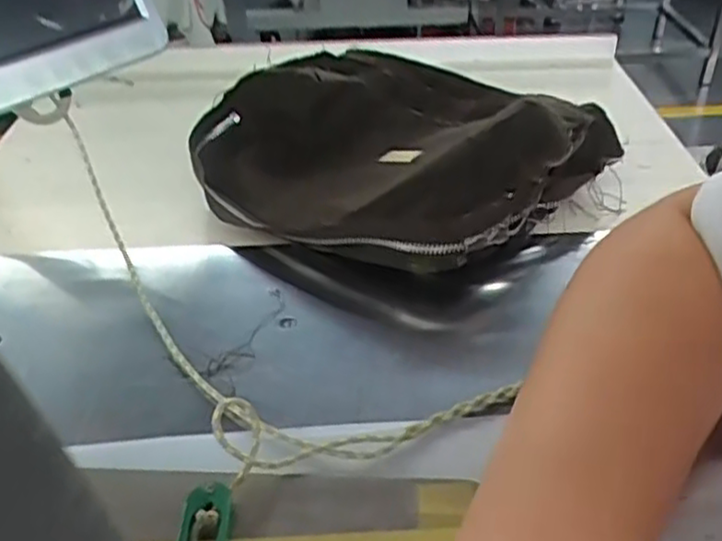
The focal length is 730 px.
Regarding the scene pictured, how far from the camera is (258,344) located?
14.83 inches

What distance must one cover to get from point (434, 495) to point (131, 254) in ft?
0.797

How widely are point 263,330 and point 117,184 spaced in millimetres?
204

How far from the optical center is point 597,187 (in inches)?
18.79

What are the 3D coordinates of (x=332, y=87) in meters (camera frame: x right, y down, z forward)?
(-0.021, -0.137, 0.547)

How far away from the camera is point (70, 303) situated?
404 mm

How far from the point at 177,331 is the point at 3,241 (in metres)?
0.198

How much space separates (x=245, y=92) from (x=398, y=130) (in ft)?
0.382

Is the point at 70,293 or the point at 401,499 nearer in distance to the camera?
the point at 401,499

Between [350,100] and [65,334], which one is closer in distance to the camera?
[65,334]

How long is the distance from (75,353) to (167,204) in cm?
13.6

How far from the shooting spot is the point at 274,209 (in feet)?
1.562

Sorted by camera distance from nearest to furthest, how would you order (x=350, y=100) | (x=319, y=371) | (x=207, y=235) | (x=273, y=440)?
1. (x=273, y=440)
2. (x=319, y=371)
3. (x=207, y=235)
4. (x=350, y=100)

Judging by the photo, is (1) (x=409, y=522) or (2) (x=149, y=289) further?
(2) (x=149, y=289)

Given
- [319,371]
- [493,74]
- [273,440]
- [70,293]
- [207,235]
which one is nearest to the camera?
[273,440]

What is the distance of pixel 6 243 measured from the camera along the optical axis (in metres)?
0.509

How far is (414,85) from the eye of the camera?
0.552m

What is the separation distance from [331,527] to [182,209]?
25.8 centimetres

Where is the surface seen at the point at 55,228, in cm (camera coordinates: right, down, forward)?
(-20.8, -2.9, 50.9)

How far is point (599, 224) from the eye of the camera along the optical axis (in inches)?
18.75

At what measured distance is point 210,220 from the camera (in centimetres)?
46.3

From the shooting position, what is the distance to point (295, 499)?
301 millimetres

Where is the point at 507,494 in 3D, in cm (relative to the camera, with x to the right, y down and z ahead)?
(4.7, 7.2, 23.1)
